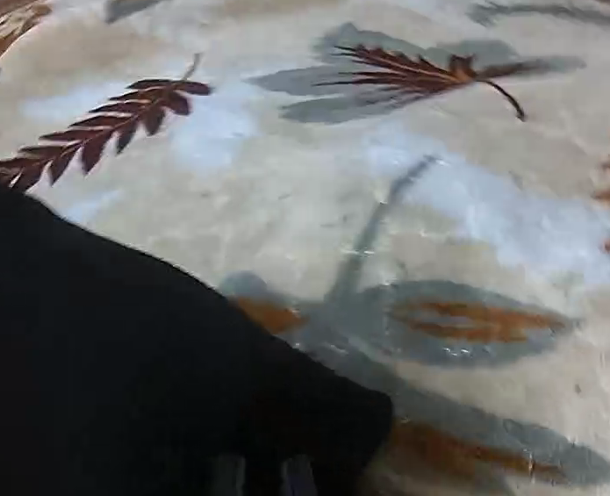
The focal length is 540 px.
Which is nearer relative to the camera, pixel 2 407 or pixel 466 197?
pixel 2 407

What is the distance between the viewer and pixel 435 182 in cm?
17.1

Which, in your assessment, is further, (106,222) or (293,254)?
(106,222)

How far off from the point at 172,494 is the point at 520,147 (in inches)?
6.77

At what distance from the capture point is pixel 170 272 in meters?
0.156

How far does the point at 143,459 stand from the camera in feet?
0.363

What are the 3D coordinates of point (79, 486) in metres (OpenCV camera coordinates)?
(-0.052, 0.054, 0.107)

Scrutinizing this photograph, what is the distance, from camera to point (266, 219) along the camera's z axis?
0.188 metres

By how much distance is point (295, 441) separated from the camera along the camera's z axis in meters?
0.117

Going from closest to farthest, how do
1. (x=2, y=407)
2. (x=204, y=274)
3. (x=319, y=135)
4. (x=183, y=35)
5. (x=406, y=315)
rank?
(x=2, y=407), (x=406, y=315), (x=204, y=274), (x=319, y=135), (x=183, y=35)

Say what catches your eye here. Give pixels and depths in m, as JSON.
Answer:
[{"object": "pants", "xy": [3, 362], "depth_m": 0.131}]

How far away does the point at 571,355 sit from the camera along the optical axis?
0.467ft

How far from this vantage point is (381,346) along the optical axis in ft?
0.480

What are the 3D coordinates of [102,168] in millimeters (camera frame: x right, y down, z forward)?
(-94, -39, 240)

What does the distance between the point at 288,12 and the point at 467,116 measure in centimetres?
19.4

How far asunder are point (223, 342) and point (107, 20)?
28.7 centimetres

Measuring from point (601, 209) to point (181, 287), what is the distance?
156 millimetres

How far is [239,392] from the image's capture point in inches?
4.78
